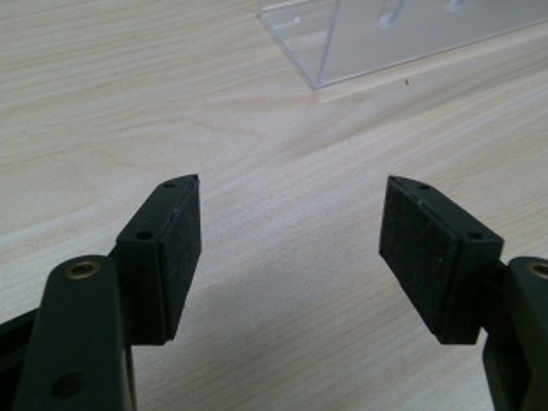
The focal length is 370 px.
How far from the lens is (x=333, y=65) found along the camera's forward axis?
0.597 ft

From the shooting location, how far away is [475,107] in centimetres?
18.8

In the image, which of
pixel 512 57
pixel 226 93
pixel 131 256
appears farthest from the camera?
pixel 512 57

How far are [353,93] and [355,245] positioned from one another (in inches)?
3.24

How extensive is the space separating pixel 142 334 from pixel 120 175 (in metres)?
0.090

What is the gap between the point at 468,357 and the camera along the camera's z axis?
12.7cm

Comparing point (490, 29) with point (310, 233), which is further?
point (490, 29)

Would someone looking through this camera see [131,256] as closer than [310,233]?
Yes

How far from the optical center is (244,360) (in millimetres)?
120

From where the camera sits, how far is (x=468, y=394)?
120mm

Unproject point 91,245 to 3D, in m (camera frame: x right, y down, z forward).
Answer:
(-0.066, 0.015, 0.134)

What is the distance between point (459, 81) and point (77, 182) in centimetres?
19.2

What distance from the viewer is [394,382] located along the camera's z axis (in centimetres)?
12.0

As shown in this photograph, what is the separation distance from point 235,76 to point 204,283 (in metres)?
0.106

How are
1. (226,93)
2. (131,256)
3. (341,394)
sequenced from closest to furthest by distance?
(131,256) < (341,394) < (226,93)

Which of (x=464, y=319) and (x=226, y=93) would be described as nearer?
(x=464, y=319)

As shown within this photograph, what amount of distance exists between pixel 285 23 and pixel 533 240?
16.3 centimetres

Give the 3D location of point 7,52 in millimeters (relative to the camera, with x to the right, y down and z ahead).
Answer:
(-130, -75, 178)

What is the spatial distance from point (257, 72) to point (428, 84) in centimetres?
8.9

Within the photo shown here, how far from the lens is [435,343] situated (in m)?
0.128

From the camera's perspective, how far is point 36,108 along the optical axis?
0.533 ft

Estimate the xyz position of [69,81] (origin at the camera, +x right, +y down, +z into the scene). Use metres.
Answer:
(-0.096, -0.058, 0.172)

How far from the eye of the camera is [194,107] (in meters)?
0.171
